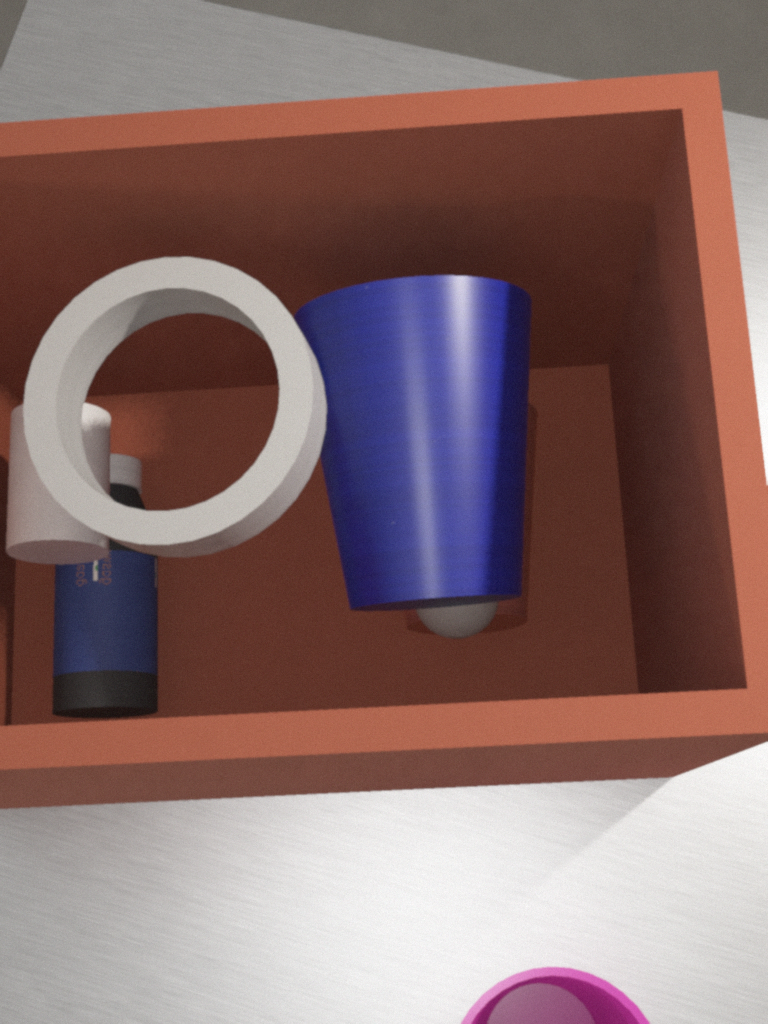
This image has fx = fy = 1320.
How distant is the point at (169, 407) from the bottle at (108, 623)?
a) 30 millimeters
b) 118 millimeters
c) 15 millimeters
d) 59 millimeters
b)
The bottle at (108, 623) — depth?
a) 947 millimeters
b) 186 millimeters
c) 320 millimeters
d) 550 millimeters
d)
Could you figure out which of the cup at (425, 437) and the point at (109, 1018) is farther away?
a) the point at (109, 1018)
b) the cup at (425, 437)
a)
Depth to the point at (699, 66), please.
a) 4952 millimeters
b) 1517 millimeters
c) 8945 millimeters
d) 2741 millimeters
b)
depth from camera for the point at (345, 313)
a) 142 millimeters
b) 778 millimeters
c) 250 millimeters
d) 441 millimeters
d)
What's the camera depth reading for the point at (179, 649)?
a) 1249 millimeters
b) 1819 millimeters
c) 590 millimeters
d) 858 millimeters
c)
